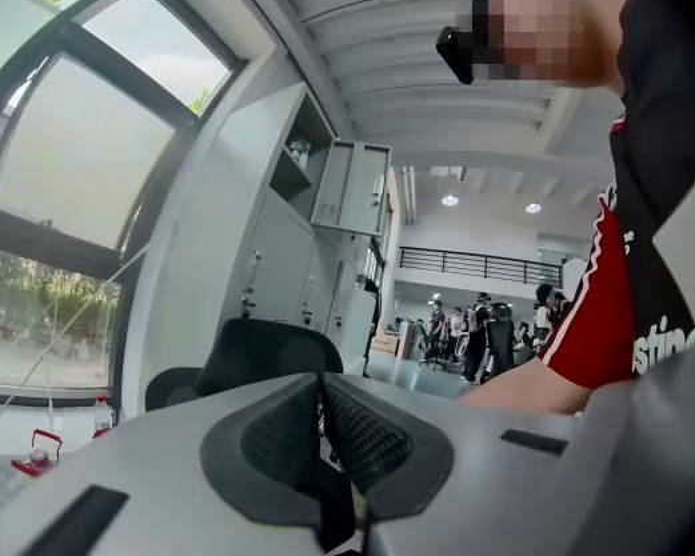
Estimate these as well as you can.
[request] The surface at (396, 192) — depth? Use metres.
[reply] 5.70 meters
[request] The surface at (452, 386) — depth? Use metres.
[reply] 3.04 meters
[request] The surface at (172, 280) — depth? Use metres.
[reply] 0.50 meters
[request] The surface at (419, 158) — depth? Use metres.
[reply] 1.82 meters
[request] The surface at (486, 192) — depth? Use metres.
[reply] 5.82 meters
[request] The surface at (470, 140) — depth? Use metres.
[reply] 1.58 meters
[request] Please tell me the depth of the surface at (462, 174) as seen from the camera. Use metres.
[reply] 4.79 meters
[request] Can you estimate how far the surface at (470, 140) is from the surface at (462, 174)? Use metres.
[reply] 4.02 meters
